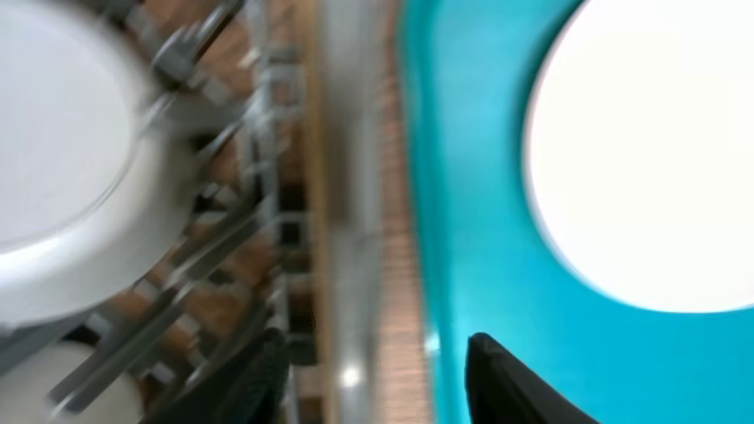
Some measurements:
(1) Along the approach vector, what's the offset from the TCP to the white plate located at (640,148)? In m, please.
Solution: It's 0.121 m.
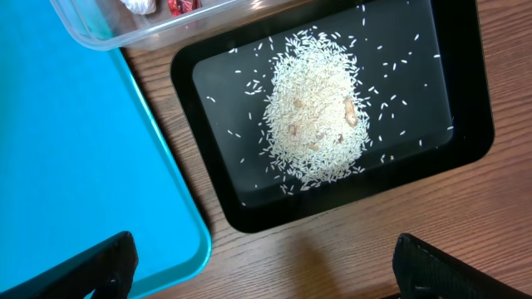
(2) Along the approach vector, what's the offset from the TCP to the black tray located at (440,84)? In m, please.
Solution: It's 0.212 m.
